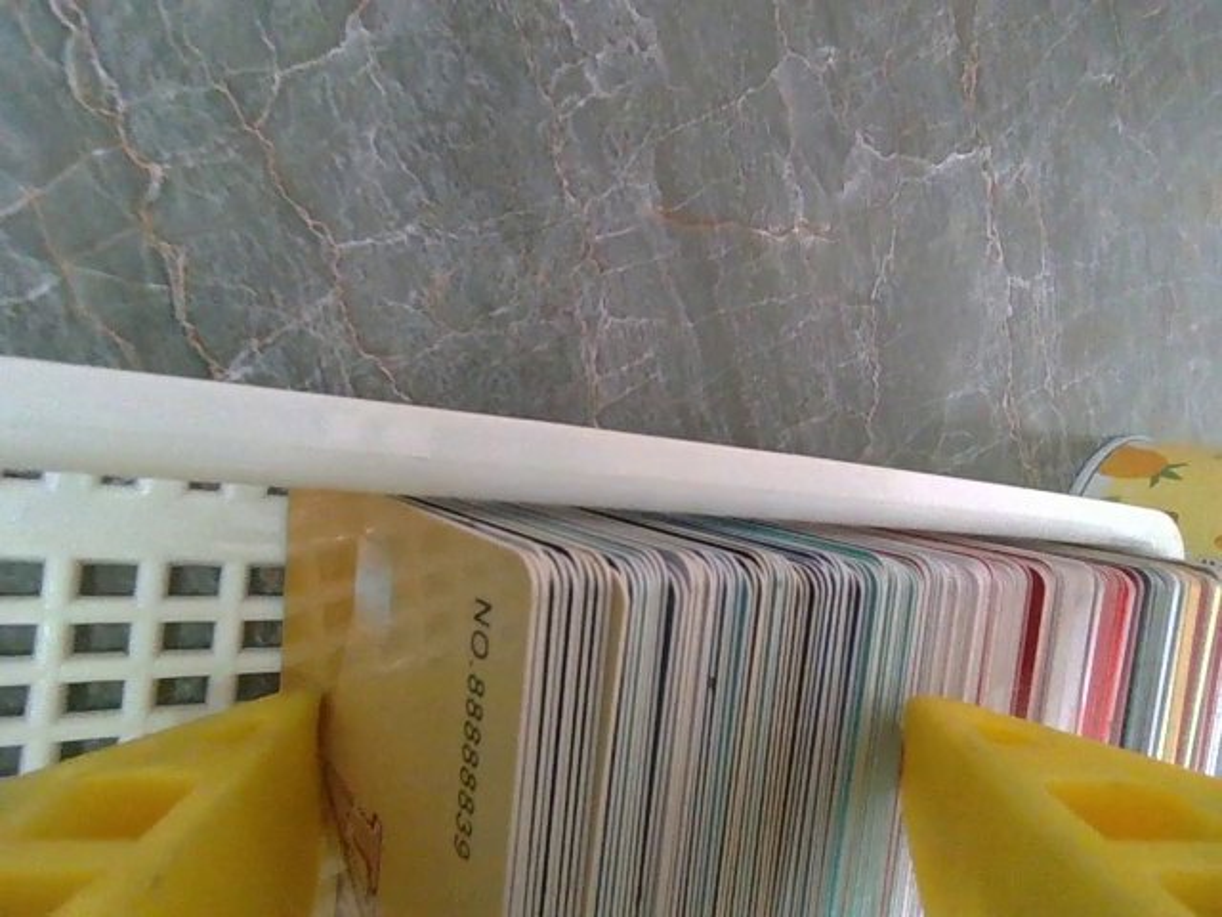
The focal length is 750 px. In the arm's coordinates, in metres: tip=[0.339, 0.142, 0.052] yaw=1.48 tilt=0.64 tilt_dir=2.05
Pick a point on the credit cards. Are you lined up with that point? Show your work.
Credit cards: at (766, 669)
Where the gripper would land if lowered straight down: (621, 733)
Error right in the picture ≈ 0.007 m
Error up in the picture ≈ 0.014 m
Picture right, in the arm's axes = (cos(yaw), sin(yaw)) = (cos(1.48), sin(1.48)) = (0.091, 0.996)
Picture up, in the arm's axes = (-sin(yaw), cos(yaw)) = (-0.996, 0.091)
Move = error right × picture right + error up × picture up = 0.007 × (0.091, 0.996) + 0.014 × (-0.996, 0.091) = (-0.013, 0.008) m
Target = tip + move = (0.339, 0.142) + (-0.013, 0.008) = (0.326, 0.150) m
Length of the move = √((-0.013)² + 0.008²) = 0.015 m
Lined up (within 0.02 m)? 0.015 < 0.02, so yes
